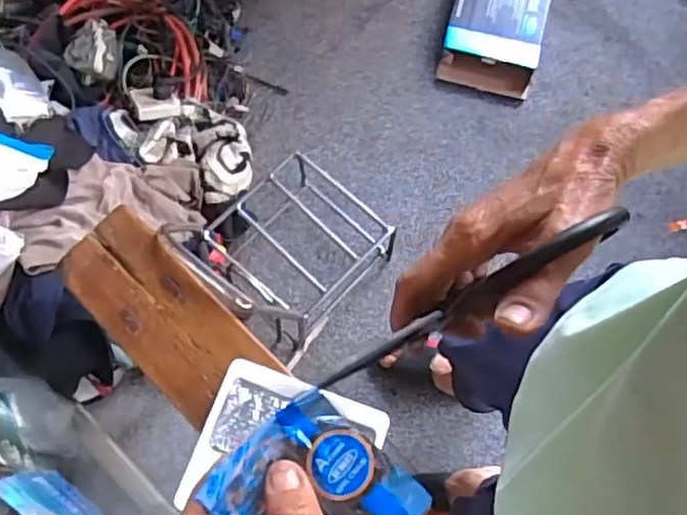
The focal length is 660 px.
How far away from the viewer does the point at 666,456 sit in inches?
12.14

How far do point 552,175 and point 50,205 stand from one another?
3.219 feet

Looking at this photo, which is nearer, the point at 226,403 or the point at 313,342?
the point at 226,403

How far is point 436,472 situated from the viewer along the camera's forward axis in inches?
48.02

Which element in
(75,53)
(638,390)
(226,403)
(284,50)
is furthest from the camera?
(284,50)

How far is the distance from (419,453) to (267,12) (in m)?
1.093

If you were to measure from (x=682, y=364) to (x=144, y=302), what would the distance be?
77.9 cm

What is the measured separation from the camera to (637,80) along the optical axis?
5.167 feet

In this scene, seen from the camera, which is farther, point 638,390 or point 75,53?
point 75,53

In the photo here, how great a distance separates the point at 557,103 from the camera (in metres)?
1.560

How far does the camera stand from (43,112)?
4.234ft

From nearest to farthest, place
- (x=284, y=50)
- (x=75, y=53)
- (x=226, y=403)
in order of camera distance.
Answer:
(x=226, y=403)
(x=75, y=53)
(x=284, y=50)

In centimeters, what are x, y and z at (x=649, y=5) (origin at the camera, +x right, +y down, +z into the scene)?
(75.6, -61.9, 169.5)

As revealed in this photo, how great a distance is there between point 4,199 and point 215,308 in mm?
434

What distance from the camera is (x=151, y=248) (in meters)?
0.960

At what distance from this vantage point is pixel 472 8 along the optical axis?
1605 mm

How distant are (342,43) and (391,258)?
1.848 ft

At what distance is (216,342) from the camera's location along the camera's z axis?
91.8 cm

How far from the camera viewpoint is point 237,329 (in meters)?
0.919

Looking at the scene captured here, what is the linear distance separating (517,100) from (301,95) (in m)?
0.499

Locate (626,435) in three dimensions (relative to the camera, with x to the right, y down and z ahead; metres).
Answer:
(0.144, 0.091, 0.336)

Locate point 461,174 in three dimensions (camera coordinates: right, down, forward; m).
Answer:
(0.258, -0.179, 1.479)
